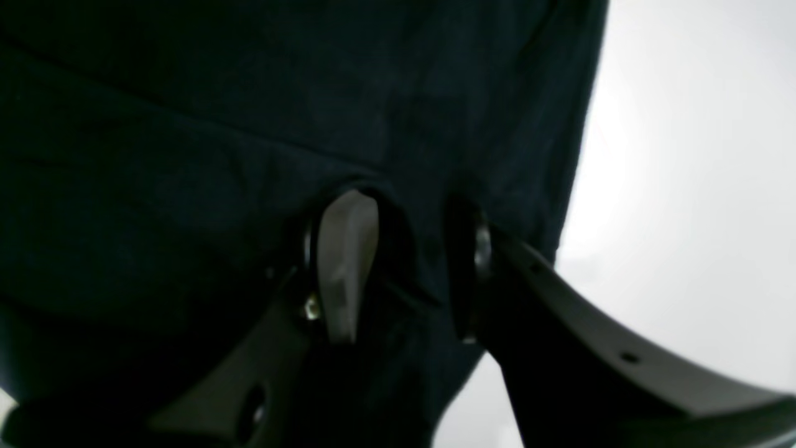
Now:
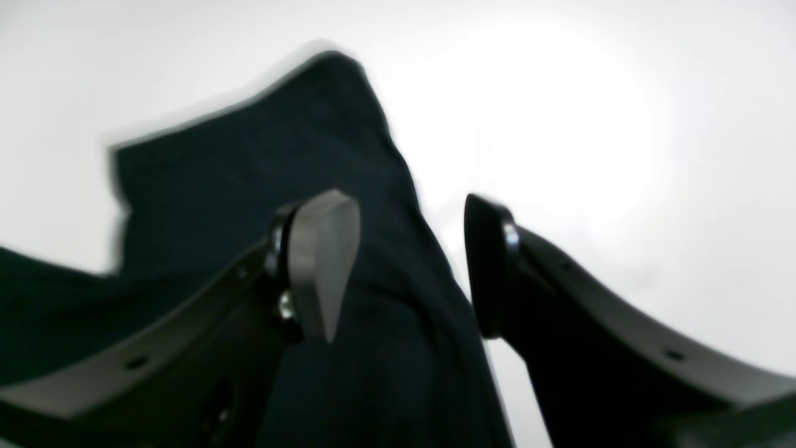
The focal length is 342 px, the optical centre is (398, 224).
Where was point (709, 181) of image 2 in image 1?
[746, 219]
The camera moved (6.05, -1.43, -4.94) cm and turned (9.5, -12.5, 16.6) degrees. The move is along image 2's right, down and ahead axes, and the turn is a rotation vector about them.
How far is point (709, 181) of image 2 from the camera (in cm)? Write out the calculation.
In image 1: (746, 219)
Lens distortion: small
Without the rotation = (746, 219) rotated by (-9.5, 12.5, -16.6) degrees = (921, 141)
Parallax in x = 921 - 709 = 212 px
Pixels from centre = 921 - 398 = 523 px
Depth = (focal length * move right - pixels from centre * move ahead) / parallax = (342 * 6.05 - 523 * (-4.94)) / 212 = (2069.1 - (-2583.62)) / 212 = 4652.72 / 212 = 21.9 cm
